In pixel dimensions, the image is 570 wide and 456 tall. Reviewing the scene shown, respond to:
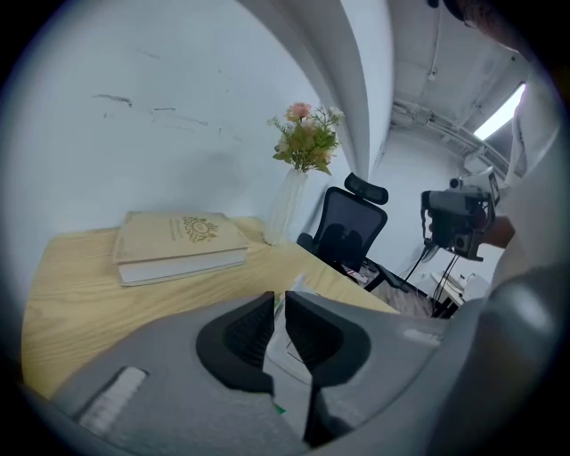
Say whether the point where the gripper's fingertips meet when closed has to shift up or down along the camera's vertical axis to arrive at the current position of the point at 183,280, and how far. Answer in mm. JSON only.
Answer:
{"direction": "down", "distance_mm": 33}

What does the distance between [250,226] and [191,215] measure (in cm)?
19.5

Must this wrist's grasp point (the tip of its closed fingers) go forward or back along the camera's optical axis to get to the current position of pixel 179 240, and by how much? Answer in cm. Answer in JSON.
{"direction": "forward", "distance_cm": 7.3}

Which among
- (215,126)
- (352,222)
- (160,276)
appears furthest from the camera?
(352,222)

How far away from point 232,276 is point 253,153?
348 mm

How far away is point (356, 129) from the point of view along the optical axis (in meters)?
0.79

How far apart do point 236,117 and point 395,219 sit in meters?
3.29

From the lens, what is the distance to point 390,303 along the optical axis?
1.50m

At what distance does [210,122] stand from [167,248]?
283 mm

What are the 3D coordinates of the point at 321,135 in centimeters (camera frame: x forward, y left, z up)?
(23.4, -7.7, 17.9)

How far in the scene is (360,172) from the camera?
1789 mm

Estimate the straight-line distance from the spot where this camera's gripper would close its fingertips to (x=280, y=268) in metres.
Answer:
0.19

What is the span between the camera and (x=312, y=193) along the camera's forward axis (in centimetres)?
87.2

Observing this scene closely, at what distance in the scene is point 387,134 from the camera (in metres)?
2.13

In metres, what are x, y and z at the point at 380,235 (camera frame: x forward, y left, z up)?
(2.569, -2.161, -0.229)

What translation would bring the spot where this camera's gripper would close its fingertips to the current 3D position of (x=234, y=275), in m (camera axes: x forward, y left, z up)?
(0.118, 0.094, -0.038)

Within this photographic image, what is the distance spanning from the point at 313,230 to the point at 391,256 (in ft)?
8.05

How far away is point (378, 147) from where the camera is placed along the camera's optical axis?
1.63 m

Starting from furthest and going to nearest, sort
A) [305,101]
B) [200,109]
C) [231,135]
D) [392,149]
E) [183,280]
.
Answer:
[392,149]
[305,101]
[231,135]
[200,109]
[183,280]

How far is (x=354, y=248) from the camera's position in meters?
0.96

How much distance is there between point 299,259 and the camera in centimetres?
36.3

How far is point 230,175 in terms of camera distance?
35.8 cm

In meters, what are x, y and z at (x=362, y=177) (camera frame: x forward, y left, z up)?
(2.000, -1.356, 0.802)

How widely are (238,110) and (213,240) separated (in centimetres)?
32.4

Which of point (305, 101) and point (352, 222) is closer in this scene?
point (305, 101)

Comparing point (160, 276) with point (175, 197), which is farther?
point (175, 197)
